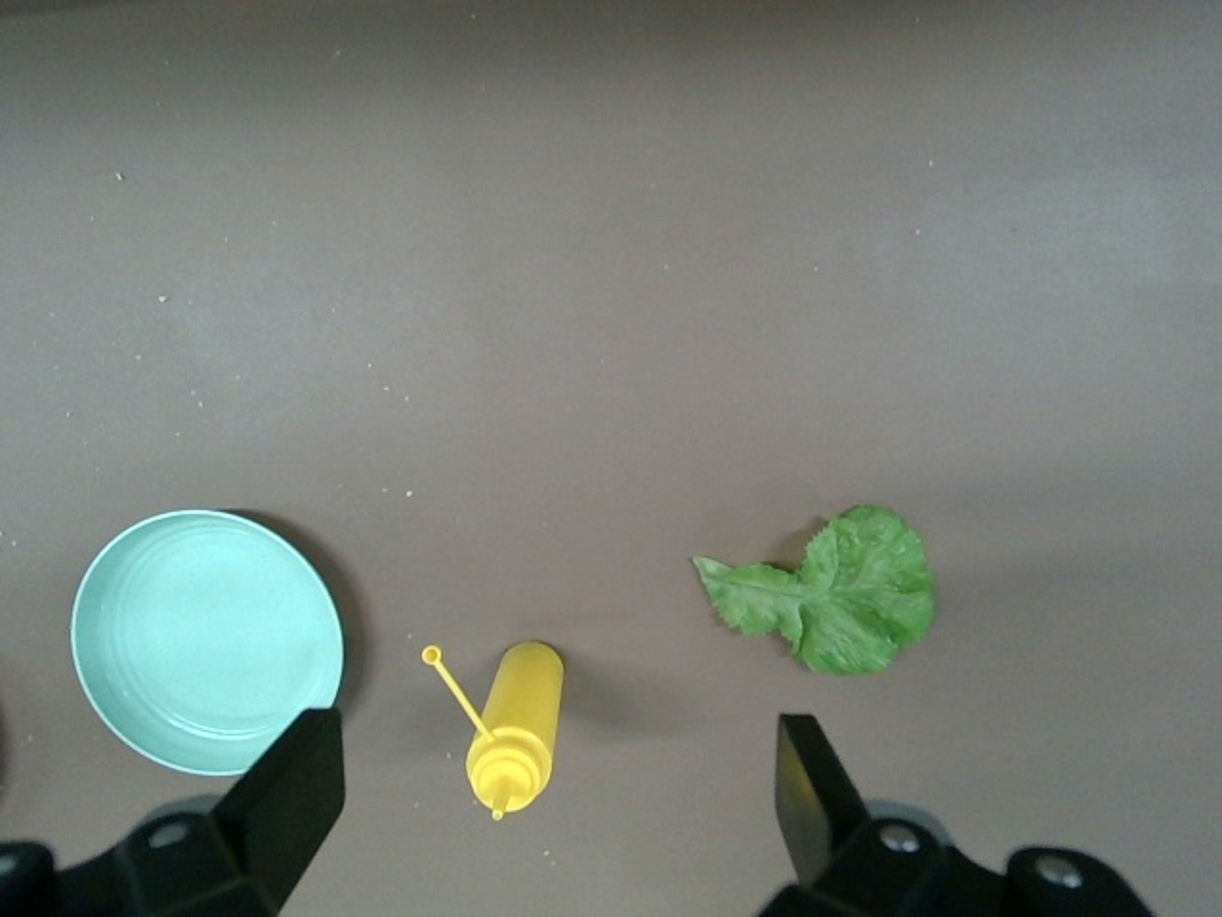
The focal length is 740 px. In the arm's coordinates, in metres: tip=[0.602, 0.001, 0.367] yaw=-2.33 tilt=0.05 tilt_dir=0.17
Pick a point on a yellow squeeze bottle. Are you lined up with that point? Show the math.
Yellow squeeze bottle: at (510, 753)
Going straight down, the gripper lands at: (617, 501)
Gap right in the picture ≈ -0.055 m
Gap up in the picture ≈ -0.117 m
Picture right, in the arm's axes = (cos(yaw), sin(yaw)) = (cos(-2.33), sin(-2.33)) = (-0.688, -0.725)
Picture up, in the arm's axes = (-sin(yaw), cos(yaw)) = (0.725, -0.688)
Move = gap right × picture right + gap up × picture up = -0.055 × (-0.688, -0.725) + (-0.117) × (0.725, -0.688) = (-0.047, 0.120) m
Target = tip + move = (0.602, 0.001) + (-0.047, 0.120) = (0.555, 0.121) m
Length of the move = √((-0.047)² + 0.120²) = 0.129 m
Lined up (within 0.02 m)? 0.129 ≥ 0.02, so no
